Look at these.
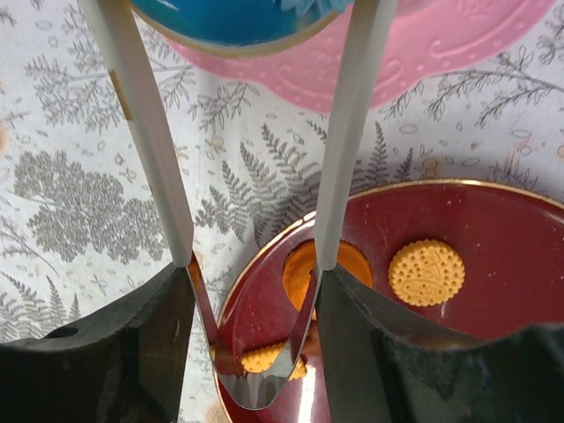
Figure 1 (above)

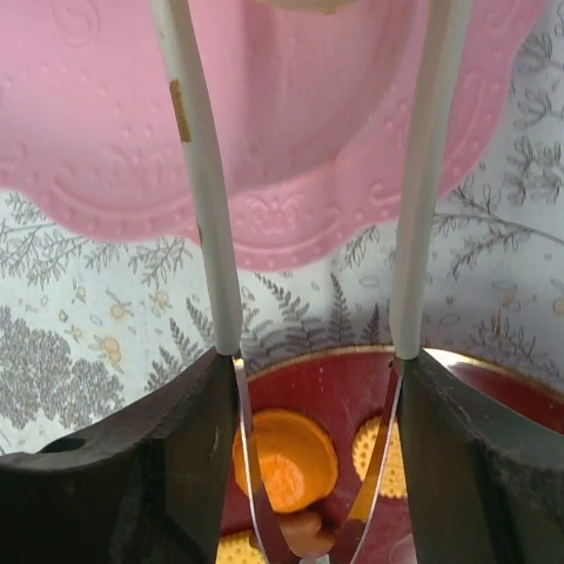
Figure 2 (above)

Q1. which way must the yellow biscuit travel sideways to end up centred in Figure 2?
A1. Left.

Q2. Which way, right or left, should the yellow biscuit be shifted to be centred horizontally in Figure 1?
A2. Left.

